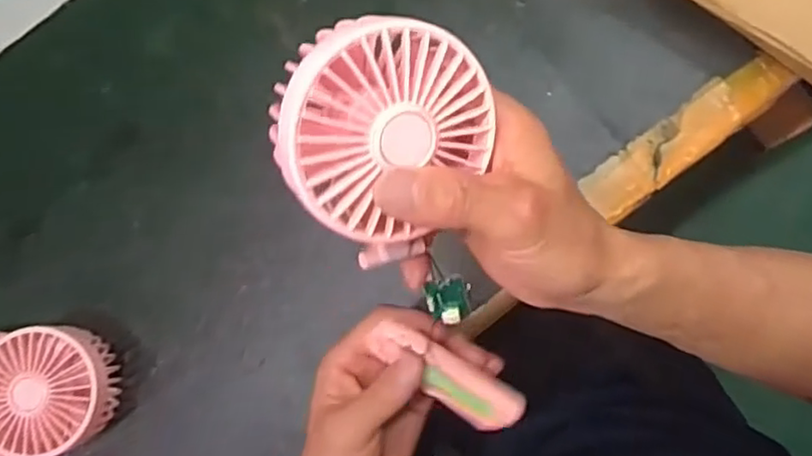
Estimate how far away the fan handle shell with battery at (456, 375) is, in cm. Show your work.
Endpoints: (374, 327), (515, 422)
Actual size ≈ 9.8 cm
Size in pixels = √((515 - 374)² + (422 - 327)²) = 170 px
Focal length ≈ 660 px
Distance from the camera = focal length × actual size / size in pixels = 660 × 9.8 / 170 = 38.0 cm
